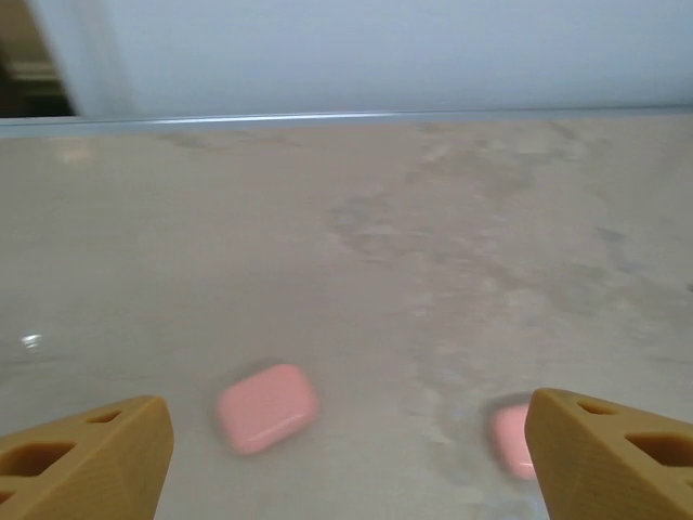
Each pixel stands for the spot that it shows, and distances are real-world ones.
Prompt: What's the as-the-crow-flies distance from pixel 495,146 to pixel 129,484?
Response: 500 mm

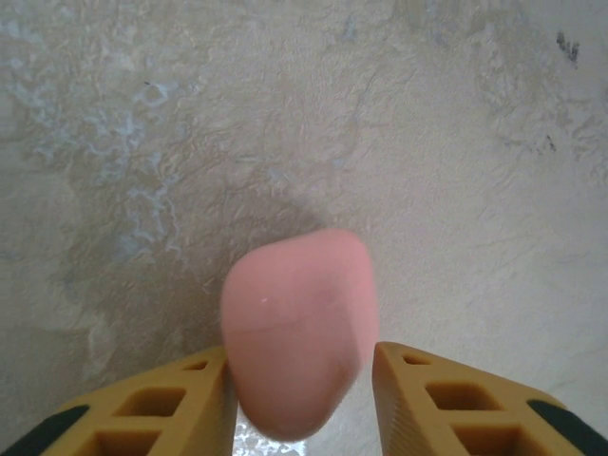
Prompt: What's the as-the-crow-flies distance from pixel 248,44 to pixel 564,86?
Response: 220 mm

